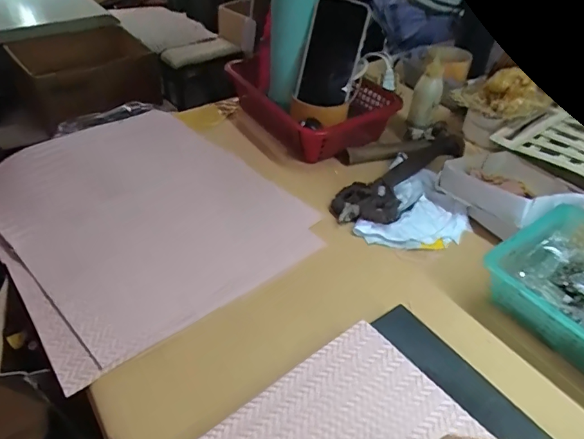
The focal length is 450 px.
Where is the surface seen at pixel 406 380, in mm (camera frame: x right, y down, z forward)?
(100, 141, 394)

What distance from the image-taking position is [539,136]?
2.120 feet

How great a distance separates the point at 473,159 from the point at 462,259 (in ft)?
0.588

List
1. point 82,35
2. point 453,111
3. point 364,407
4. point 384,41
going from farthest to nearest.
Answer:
point 384,41 → point 82,35 → point 453,111 → point 364,407

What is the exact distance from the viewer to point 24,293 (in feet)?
1.513

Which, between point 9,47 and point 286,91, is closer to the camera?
point 286,91

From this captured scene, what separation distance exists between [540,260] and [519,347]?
0.097 m

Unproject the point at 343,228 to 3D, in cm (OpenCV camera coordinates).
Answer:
(6.5, 1.1, 56.3)

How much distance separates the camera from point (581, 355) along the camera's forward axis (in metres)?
0.427

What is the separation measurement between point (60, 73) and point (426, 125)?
83.5 cm

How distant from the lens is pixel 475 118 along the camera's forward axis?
72.0cm

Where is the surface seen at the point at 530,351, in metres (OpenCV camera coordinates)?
(0.238, 0.131, 0.451)

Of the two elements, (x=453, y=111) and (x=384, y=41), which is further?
(x=384, y=41)

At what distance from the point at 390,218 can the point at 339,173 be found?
156 mm

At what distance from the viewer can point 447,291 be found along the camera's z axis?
50.0 centimetres

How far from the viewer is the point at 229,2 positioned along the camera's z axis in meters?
1.654

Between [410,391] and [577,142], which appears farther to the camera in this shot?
[577,142]

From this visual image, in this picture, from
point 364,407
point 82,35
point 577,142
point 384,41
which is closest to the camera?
point 364,407

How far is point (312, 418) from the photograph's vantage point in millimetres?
364

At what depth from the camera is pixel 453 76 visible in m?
0.826

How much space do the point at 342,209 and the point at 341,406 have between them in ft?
0.830

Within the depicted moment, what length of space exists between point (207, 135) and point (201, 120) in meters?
0.026

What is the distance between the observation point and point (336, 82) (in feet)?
2.094
